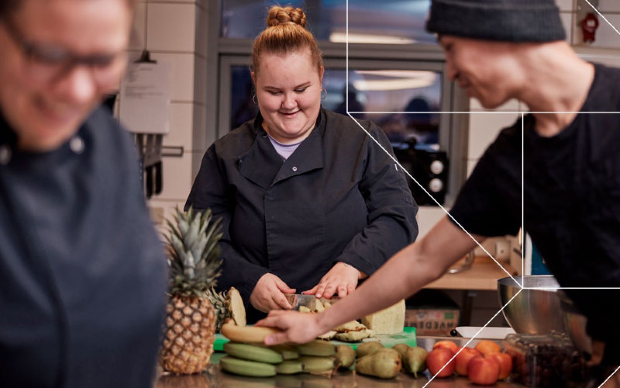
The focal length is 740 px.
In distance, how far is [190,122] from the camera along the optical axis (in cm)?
337

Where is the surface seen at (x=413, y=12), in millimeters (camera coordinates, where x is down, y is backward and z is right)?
(-915, -3725, 523)

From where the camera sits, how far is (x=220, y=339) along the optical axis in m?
1.57

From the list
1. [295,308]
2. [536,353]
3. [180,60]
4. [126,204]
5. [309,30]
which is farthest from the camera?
[180,60]

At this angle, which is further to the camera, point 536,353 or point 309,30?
point 309,30

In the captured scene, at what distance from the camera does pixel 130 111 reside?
3.39m

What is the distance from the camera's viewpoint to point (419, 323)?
3.03 m

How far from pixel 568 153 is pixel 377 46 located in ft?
8.67

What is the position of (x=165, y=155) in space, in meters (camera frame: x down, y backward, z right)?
(-0.18, -3.37, -0.66)

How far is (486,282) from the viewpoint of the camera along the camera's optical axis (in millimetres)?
2916

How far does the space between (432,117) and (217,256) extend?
2.46m

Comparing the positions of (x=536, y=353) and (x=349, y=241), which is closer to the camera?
(x=536, y=353)

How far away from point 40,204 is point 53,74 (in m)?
0.16

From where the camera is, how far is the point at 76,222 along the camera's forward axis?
2.75 ft

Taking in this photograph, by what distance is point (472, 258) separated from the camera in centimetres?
304

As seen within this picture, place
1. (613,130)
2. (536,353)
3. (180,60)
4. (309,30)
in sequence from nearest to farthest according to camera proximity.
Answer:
(613,130)
(536,353)
(309,30)
(180,60)

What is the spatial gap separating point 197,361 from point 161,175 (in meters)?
2.06

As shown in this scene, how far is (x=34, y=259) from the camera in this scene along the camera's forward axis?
0.79 metres

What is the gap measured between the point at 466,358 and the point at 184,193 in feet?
7.22

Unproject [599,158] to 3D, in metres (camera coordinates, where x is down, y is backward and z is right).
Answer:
(-0.05, -1.06, 0.42)

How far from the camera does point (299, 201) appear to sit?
183 centimetres

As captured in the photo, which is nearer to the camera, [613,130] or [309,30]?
[613,130]

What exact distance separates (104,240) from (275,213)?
975mm
